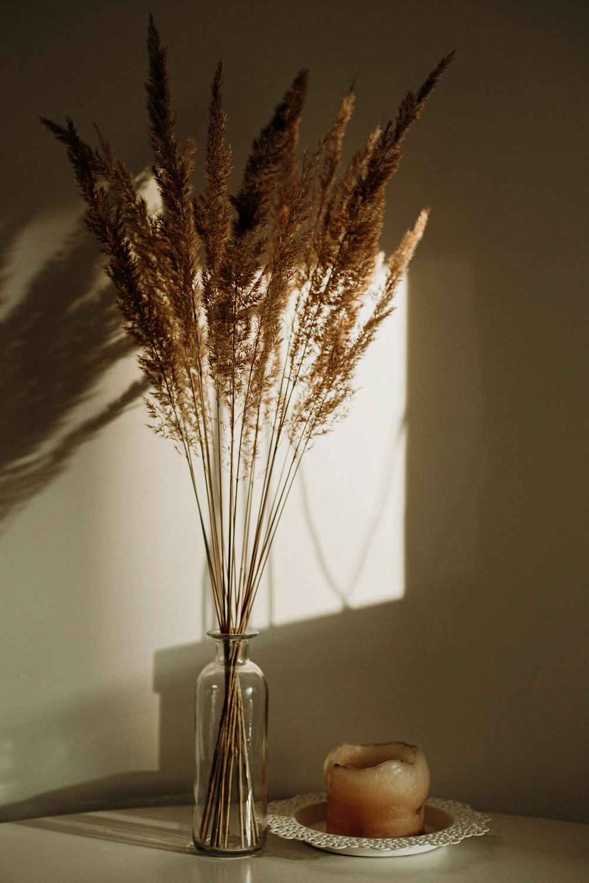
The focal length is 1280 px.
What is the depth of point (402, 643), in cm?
130.4
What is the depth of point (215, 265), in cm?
111.0
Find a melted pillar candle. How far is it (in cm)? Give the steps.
Location: (376, 790)
Edge pixels: (327, 794), (428, 786)
Size in pixels = sqrt((428 - 327)**2 + (794 - 786)**2) = 101 px
Real size ~ 8.8 cm
Distance = focal length * real size / size in pixels = 1280 * 8.8 / 101 = 111.5 cm
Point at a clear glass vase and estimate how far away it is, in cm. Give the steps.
Location: (230, 752)
Edge pixels: (230, 854), (231, 635)
Size in pixels = sqrt((231 - 230)**2 + (854 - 635)**2) = 219 px
Real size ~ 19.4 cm
Distance = focal length * real size / size in pixels = 1280 * 19.4 / 219 = 113.4 cm
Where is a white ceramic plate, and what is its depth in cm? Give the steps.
Location: (315, 833)
Edge pixels: (270, 825), (486, 830)
Size in pixels = sqrt((486 - 270)**2 + (830 - 825)**2) = 216 px
Real size ~ 19.6 cm
Distance = focal length * real size / size in pixels = 1280 * 19.6 / 216 = 116.1 cm
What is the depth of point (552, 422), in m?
1.303
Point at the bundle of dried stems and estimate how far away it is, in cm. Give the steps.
Location: (249, 298)
Edge pixels: (217, 70), (238, 727)
Size in pixels = sqrt((238 - 217)**2 + (727 - 70)**2) = 657 px
Real size ~ 58.9 cm
Distance = focal length * real size / size in pixels = 1280 * 58.9 / 657 = 114.8 cm
